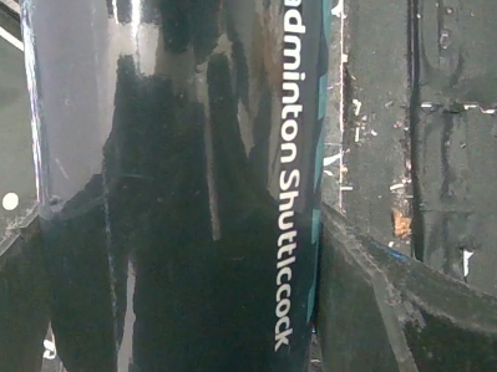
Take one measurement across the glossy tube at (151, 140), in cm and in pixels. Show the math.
True size ≈ 5.4 cm
Endpoints: (36, 140), (319, 140)
Size in the image = 319 − 36 = 283 px
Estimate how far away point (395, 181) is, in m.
0.27
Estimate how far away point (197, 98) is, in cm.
9.1
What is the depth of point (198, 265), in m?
0.10
